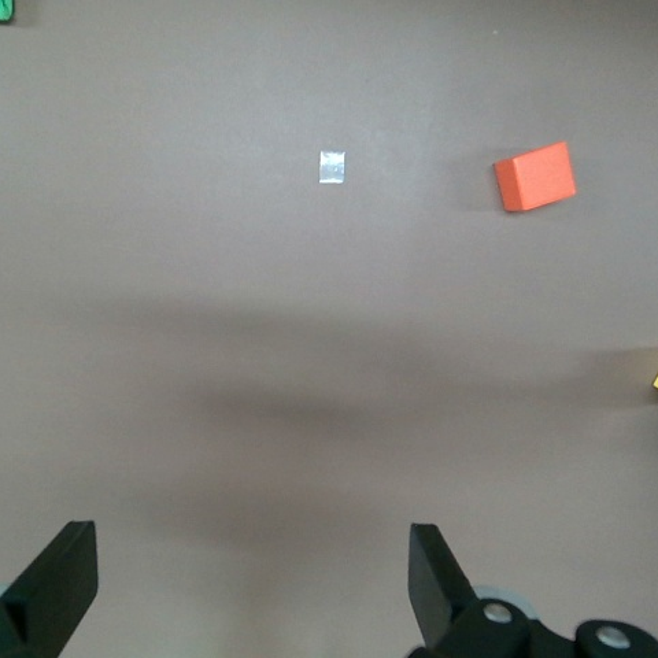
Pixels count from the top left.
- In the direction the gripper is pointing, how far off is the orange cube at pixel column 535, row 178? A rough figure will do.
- 34 cm.
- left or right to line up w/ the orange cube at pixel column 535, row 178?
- Right.
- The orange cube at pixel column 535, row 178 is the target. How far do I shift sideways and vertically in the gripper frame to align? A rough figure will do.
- Right: 24 cm, then up: 18 cm.
